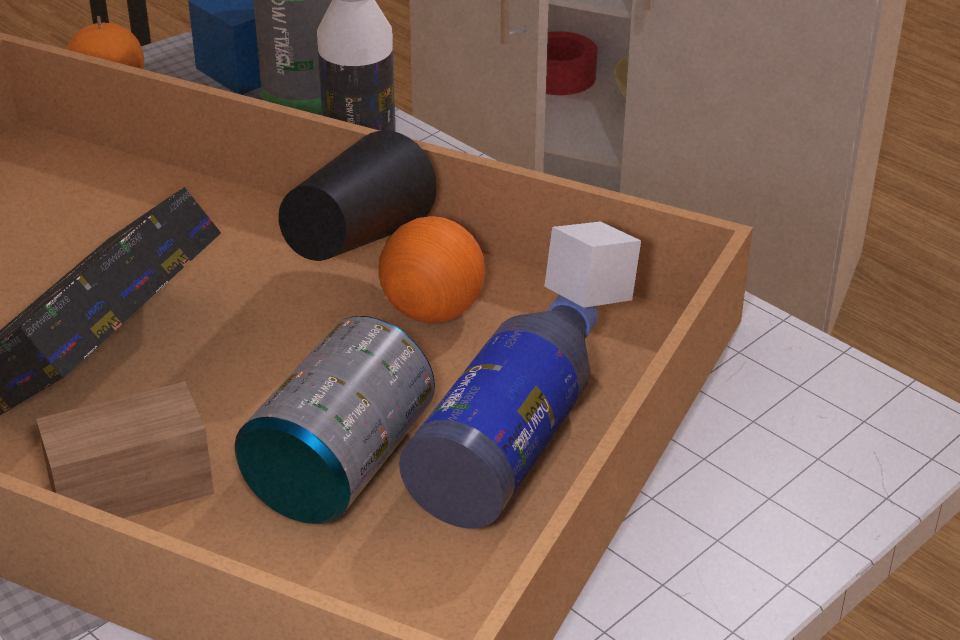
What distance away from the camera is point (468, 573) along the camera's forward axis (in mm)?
888

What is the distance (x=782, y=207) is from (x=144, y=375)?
136.0cm

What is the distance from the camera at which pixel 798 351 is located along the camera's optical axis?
105.0 centimetres

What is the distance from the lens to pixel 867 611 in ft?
6.382

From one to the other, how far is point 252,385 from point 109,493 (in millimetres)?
138

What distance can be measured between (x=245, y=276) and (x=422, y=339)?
0.141 metres

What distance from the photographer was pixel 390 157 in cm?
104.2

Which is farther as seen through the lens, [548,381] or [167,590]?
[548,381]

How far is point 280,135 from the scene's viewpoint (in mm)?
1155

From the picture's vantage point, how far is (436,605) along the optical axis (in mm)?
869

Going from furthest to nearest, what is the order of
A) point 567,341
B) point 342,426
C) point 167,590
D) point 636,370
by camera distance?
1. point 636,370
2. point 567,341
3. point 342,426
4. point 167,590

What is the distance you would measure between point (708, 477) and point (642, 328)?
5.56 inches

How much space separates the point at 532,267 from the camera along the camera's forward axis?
1.117 meters

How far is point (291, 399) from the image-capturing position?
891 mm

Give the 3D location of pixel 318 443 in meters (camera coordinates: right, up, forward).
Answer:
(-0.087, -0.066, 0.872)

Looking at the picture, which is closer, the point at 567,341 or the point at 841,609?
the point at 841,609

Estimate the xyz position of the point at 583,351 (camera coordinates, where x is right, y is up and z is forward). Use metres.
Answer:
(0.062, -0.019, 0.965)
